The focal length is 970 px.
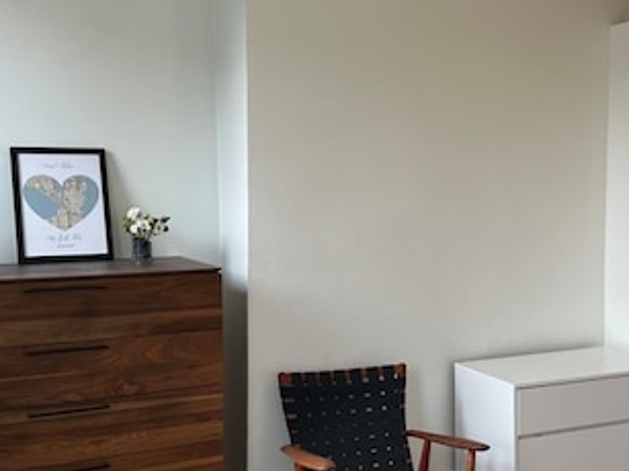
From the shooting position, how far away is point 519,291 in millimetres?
4099

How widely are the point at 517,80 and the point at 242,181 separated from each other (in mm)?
1277

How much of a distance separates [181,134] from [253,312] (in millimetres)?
742

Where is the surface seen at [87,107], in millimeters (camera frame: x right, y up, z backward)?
(-818, 464, -3642)

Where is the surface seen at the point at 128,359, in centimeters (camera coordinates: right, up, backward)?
(-59, -40, -320)

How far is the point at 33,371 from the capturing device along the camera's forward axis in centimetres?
309

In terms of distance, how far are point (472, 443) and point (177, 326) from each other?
3.60 feet

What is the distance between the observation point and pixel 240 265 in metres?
3.67

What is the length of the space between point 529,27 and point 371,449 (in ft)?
6.14

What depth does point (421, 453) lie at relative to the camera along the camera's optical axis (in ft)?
12.8

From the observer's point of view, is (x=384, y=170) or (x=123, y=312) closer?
(x=123, y=312)

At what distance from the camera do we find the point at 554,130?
413cm

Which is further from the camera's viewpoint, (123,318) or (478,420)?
(478,420)

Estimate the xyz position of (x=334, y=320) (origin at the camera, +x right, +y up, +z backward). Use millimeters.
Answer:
(82, -329, -3763)

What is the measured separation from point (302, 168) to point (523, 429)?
128cm

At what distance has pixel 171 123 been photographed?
12.4ft

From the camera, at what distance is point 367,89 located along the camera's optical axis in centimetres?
376

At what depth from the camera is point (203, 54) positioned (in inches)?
150

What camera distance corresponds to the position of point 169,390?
10.7 ft

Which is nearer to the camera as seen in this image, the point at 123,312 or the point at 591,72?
the point at 123,312

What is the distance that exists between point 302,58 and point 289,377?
3.88 feet
